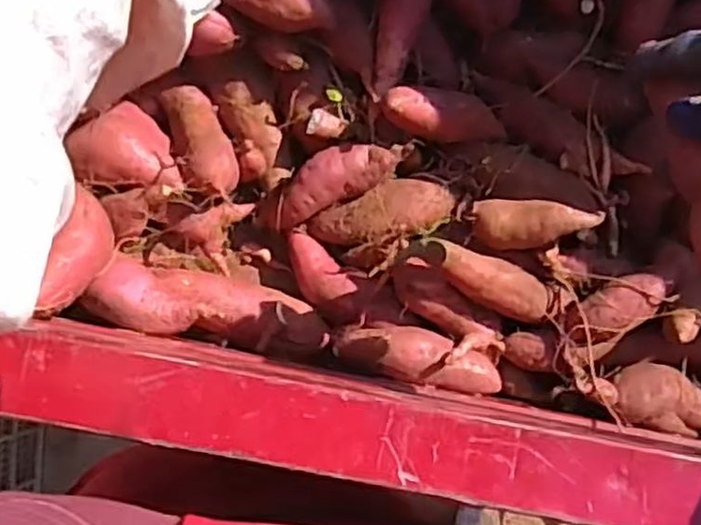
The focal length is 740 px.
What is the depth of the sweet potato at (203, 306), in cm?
61.0
